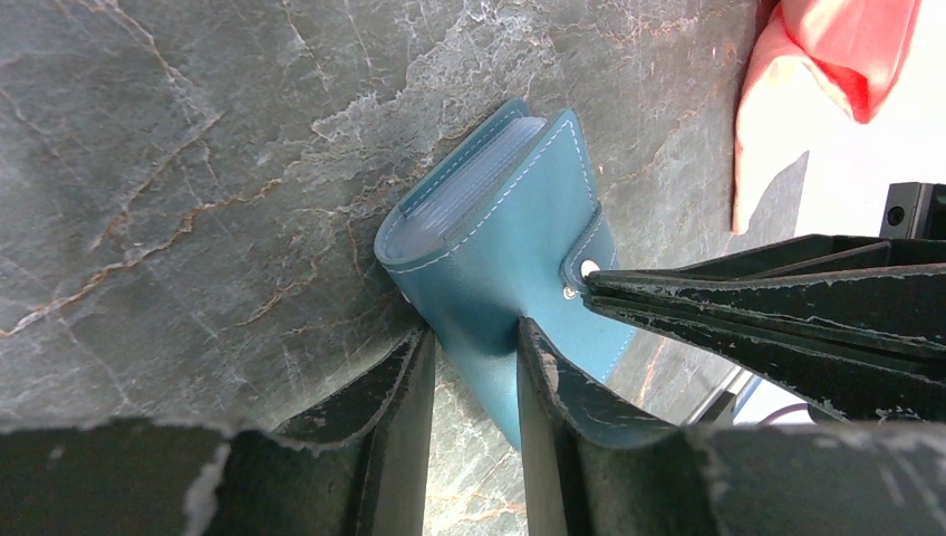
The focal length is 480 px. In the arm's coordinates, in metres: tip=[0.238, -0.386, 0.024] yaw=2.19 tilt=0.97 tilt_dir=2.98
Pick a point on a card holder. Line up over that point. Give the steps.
Card holder: pixel (491, 237)
Where the gripper would land: (474, 329)
Gap right in the picture ~ -0.008 m (measured parallel to the ground, though from here the point appears right of the landing spot)
Gap up in the picture ~ 0.032 m
Picture right, in the arm's axes = (cos(yaw), sin(yaw)) = (cos(2.19), sin(2.19)) = (-0.580, 0.814)
Picture up, in the arm's axes = (-sin(yaw), cos(yaw)) = (-0.814, -0.580)
Move = gap right * picture right + gap up * picture up = -0.008 * (-0.580, 0.814) + 0.032 * (-0.814, -0.580) = (-0.021, -0.025) m
Goal = tip + move = (0.238, -0.386) + (-0.021, -0.025) = (0.217, -0.411) m
Length of the move = sqrt((-0.021)**2 + (-0.025)**2) = 0.033 m
Lined up before the move (within 0.02 m)? 0.033 >= 0.02, so no
